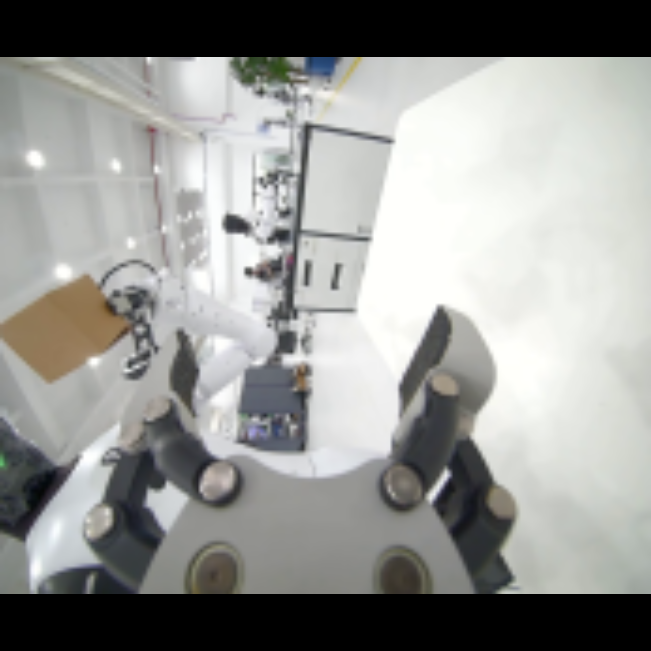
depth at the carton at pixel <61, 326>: 23 cm
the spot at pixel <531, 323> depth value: 28 cm
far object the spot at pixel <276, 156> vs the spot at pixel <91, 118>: the spot at pixel <276, 156>
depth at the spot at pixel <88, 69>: 319 cm
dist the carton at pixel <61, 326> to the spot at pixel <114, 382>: 715 cm
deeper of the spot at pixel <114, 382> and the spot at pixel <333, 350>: the spot at pixel <114, 382>
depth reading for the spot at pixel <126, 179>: 518 cm
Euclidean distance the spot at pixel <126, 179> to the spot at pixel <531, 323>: 732 cm
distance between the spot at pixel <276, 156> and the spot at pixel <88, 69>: 391 cm
